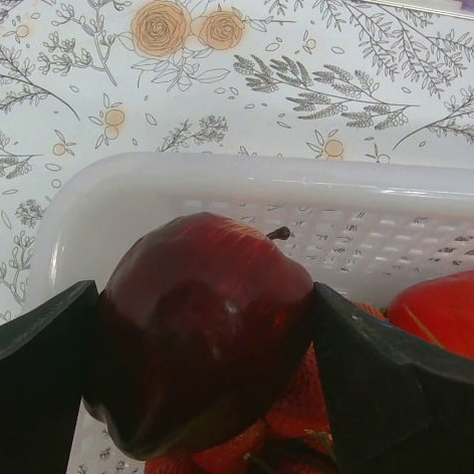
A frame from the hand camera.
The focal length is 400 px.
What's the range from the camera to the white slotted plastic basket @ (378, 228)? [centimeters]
approx. 14.6 cm
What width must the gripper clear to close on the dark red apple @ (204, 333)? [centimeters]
approx. 6.6 cm
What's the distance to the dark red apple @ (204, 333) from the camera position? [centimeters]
approx. 10.2 cm
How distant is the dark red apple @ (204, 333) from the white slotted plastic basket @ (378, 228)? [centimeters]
approx. 8.3 cm
